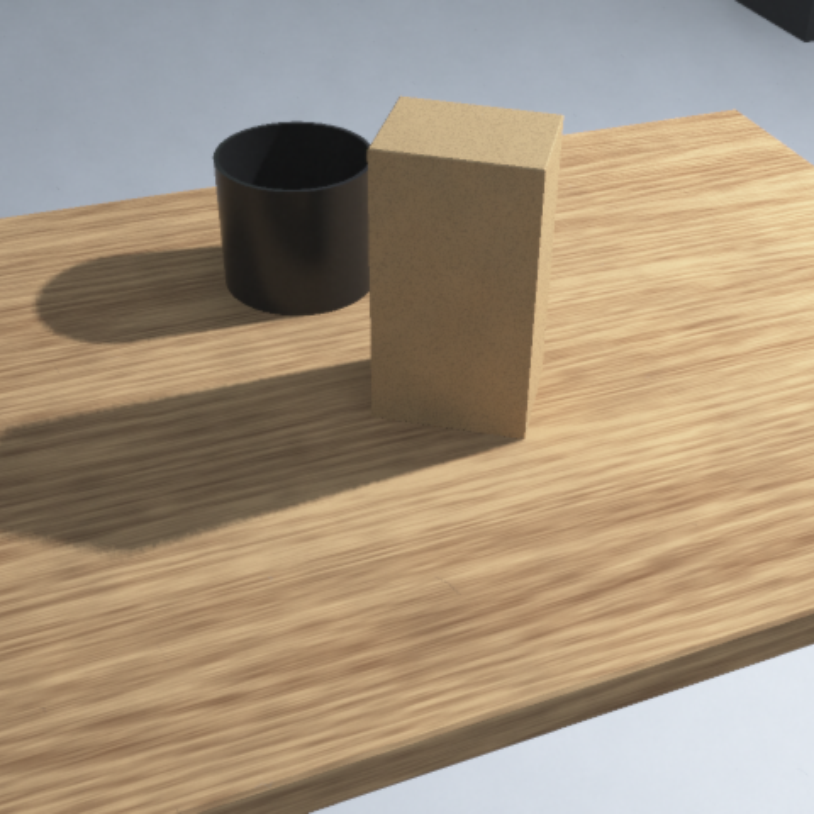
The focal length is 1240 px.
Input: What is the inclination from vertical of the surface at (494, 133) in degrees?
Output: ~90°.
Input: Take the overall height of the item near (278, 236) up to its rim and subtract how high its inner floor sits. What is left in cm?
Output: ~9.1 centimeters.
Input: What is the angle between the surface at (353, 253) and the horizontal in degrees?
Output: ~90°.
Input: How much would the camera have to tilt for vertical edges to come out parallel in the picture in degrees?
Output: ~37°.
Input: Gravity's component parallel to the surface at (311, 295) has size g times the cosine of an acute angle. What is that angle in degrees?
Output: ~0°.
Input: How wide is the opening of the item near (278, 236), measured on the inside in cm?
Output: ~10.0 centimeters.
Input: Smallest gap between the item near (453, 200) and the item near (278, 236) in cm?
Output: ~6.6 centimeters.
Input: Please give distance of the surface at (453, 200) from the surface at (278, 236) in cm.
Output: ~18.8 centimeters.
